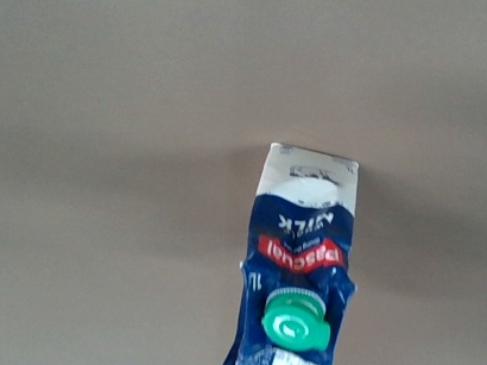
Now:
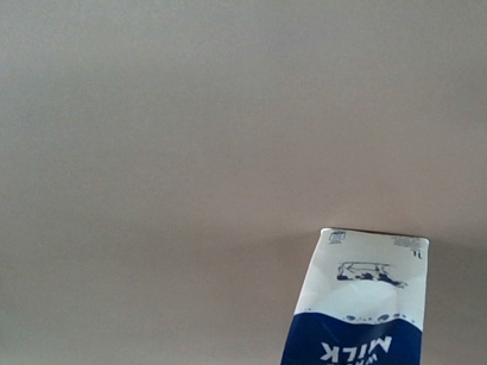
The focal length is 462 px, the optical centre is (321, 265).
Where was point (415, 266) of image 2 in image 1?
[349, 177]
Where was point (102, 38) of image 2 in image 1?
out of view
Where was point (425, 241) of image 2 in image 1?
[356, 164]
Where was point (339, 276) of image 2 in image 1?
[291, 173]
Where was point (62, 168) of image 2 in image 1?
[28, 50]
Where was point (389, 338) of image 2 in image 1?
[331, 214]
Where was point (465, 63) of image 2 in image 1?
[406, 19]
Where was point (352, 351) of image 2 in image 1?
[301, 223]
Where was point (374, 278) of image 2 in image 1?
[319, 178]
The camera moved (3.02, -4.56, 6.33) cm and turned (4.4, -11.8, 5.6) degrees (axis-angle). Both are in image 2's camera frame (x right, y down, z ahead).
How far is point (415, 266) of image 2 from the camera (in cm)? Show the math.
Same point in image 1: (349, 177)
Lens distortion: small
Without the rotation = (349, 177) rotated by (-4.4, 11.8, -5.6) degrees = (439, 204)
Disparity in y = 204 − 266 = -62 px
Pixels from centre = 204 − 265 = -61 px
Depth = (focal length × move down − pixels from centre × move ahead) ÷ disparity = (462 × (-4.56) − (-61) × 6.33) ÷ (-62) = (-2106.72 − (-386.13)) ÷ (-62) = -1720.59 ÷ (-62) = 27.8 cm
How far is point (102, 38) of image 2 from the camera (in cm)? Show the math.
Same point in image 1: out of view, so can't triangulate
Estimated depth ≈ 28.7 cm
